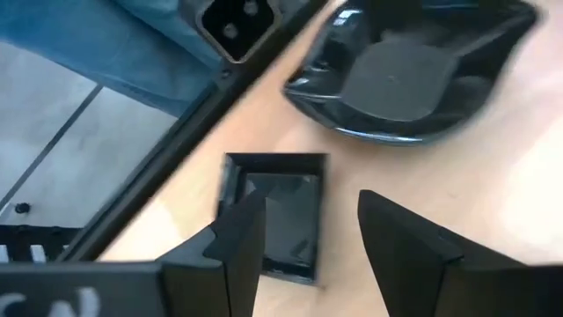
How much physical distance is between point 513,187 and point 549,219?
0.017 meters

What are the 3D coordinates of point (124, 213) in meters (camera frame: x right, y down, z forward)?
(-0.114, 0.040, 0.208)

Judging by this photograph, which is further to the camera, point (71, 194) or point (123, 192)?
point (71, 194)

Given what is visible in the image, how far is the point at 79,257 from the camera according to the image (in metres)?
0.211

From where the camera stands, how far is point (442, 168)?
0.448ft

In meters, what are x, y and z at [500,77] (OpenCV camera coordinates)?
(0.091, -0.034, 0.117)

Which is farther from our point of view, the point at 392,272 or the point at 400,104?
the point at 400,104

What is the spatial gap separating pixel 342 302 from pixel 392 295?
6.4 cm

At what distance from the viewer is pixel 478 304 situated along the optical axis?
50mm

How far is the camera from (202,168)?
195 mm

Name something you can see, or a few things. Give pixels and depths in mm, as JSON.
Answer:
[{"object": "bigger wavy-edged plate", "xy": [413, 75], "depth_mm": 144}, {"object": "small square plate", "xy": [281, 211], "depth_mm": 159}]

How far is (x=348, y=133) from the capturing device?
13.0 cm

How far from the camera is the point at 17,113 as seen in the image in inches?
63.20

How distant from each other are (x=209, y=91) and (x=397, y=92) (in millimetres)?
123

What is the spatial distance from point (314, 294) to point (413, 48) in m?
0.135

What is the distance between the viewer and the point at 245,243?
0.266 ft

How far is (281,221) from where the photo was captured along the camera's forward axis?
0.157m
